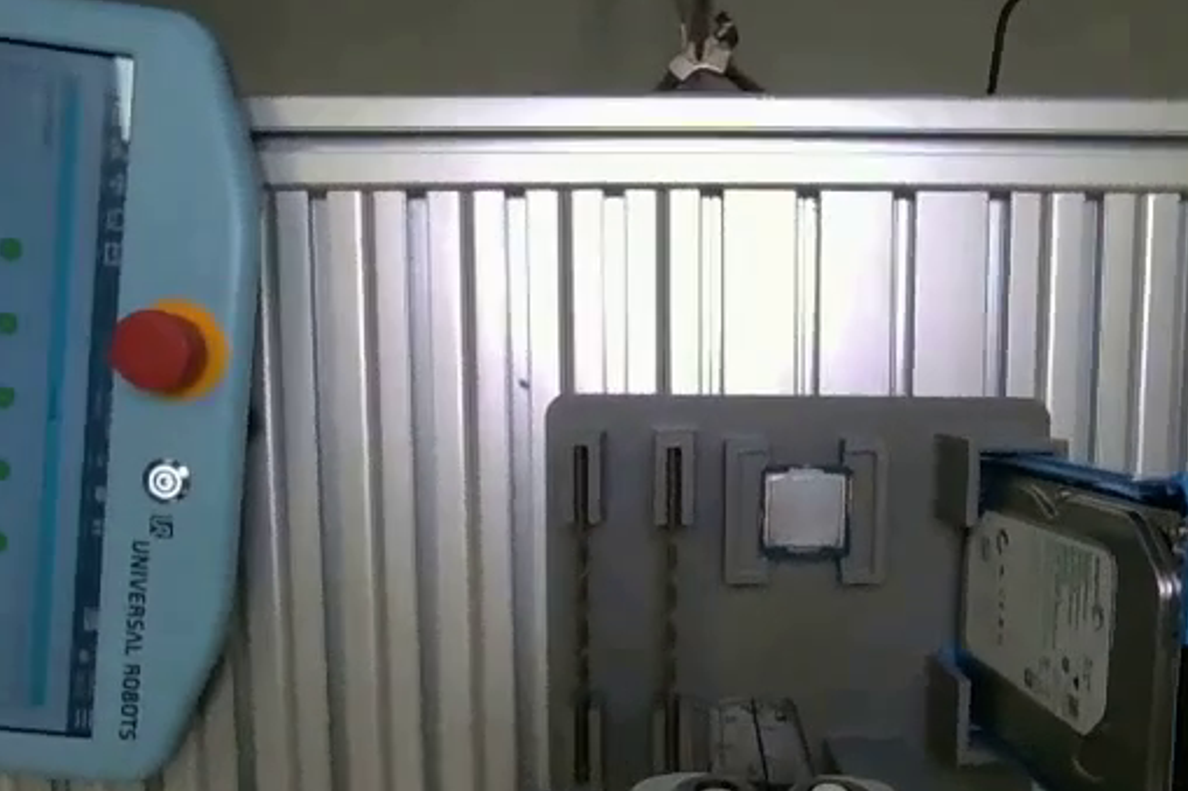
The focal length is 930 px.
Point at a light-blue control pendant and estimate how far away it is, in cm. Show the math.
Position in the image: (52, 369)
Edge pixels: (96, 1), (96, 778)
Apparent span = 778 - 1 = 777 px
Physical span ≈ 29.1 cm
Distance from the camera = focal length · physical span / apparent span = 930 · 29.1 / 777 = 34.8 cm
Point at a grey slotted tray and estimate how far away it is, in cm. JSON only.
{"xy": [638, 446], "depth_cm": 37.1}
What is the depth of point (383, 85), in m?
1.137
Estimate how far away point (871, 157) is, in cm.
37.2
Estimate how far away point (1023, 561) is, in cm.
32.0
